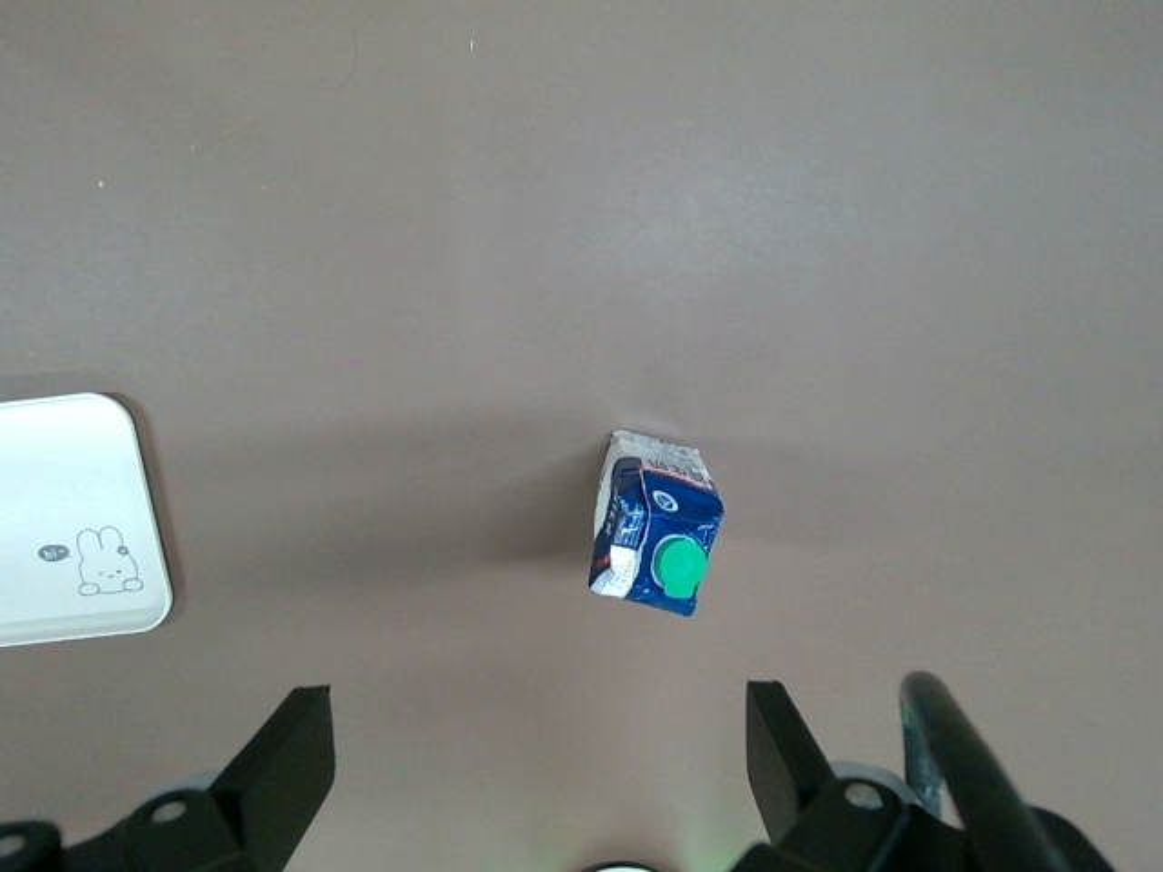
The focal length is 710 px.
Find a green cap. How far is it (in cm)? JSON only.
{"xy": [680, 558], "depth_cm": 41.7}
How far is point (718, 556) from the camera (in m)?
0.630
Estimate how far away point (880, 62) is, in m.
0.553
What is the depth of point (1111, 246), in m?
0.576
